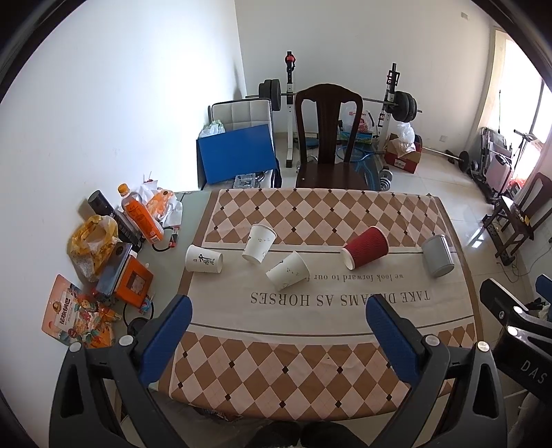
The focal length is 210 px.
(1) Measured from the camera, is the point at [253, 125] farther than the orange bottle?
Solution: Yes.
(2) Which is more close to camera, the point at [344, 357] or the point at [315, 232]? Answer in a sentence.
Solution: Between the point at [344, 357] and the point at [315, 232], the one that comes first in depth is the point at [344, 357].
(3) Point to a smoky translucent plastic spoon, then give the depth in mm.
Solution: I can't spot any smoky translucent plastic spoon.
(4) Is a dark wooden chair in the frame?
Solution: Yes.
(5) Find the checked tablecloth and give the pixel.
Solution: [309, 347]
